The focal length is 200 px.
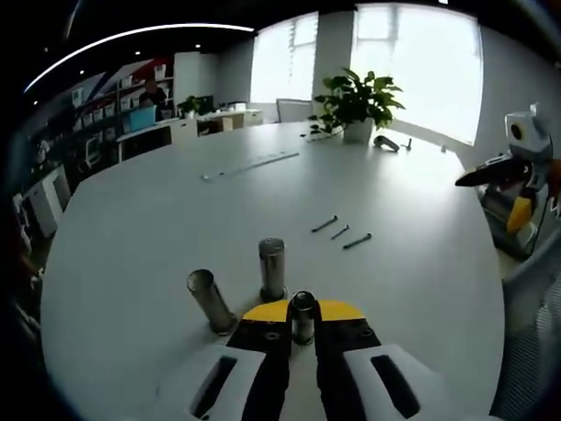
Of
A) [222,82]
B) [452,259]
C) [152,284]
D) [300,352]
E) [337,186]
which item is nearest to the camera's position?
[300,352]

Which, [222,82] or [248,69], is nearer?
[248,69]

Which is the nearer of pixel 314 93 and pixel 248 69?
pixel 314 93

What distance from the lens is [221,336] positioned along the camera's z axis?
134 millimetres

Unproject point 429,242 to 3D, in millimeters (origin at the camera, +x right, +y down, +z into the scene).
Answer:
(223, 47, 230)

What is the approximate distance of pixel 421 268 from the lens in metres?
0.19

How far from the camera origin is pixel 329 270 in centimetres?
19.9

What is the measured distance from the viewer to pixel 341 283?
184 millimetres

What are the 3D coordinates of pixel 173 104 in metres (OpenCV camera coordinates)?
(-2.696, -2.590, 3.753)

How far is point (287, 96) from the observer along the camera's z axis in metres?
3.09

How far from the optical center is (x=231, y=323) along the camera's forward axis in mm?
140

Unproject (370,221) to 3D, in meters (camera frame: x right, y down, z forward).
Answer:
(0.136, 0.017, 0.275)

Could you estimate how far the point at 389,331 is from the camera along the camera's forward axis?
13.0 centimetres

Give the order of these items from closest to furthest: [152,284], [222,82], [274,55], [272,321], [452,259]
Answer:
[272,321], [152,284], [452,259], [274,55], [222,82]

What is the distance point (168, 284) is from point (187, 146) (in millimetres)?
687

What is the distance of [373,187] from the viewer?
388 mm

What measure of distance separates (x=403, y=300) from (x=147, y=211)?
0.40 meters

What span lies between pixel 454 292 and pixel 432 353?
0.09m

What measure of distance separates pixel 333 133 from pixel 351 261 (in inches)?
35.14

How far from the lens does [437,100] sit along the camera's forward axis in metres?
1.42

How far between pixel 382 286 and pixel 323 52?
3.19 m

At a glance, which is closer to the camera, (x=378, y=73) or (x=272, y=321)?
(x=272, y=321)

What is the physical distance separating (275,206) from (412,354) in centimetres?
27.2
